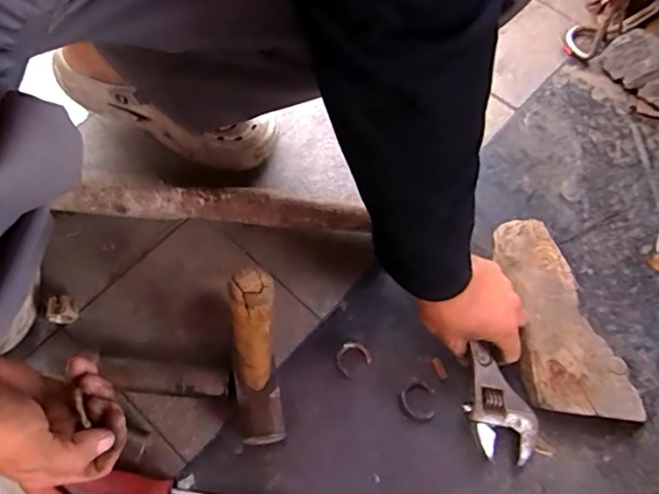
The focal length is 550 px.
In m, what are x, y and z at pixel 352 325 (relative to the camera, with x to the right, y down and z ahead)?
(0.024, 0.088, 0.620)

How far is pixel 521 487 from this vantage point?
0.566 meters

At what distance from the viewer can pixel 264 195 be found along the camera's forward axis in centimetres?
61.4

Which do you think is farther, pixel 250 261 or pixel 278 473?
pixel 250 261

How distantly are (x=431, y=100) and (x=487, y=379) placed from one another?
0.327 meters

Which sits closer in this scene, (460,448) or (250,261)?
(460,448)

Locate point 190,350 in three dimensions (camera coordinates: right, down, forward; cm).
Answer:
(-14.9, 11.0, 57.9)

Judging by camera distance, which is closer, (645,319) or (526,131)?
(645,319)

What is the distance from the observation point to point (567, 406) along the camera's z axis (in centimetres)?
57.2

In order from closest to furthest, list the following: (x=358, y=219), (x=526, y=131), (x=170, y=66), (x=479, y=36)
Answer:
(x=479, y=36) → (x=170, y=66) → (x=358, y=219) → (x=526, y=131)

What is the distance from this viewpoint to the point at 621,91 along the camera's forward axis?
793 millimetres

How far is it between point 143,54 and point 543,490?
0.598m

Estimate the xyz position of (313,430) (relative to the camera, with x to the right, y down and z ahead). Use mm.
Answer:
(-17, 189, 568)

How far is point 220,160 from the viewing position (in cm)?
67.2

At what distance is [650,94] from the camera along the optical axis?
0.782m

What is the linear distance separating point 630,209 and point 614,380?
244mm

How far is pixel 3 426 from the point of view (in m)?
0.352

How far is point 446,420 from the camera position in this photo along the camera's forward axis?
0.582 meters

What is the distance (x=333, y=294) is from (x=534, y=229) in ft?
0.796

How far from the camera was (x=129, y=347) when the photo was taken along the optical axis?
1.898 ft

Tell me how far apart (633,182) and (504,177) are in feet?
0.541

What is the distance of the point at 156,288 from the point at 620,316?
530mm

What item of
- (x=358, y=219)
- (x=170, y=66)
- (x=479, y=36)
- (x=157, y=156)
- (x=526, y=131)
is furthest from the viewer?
(x=526, y=131)
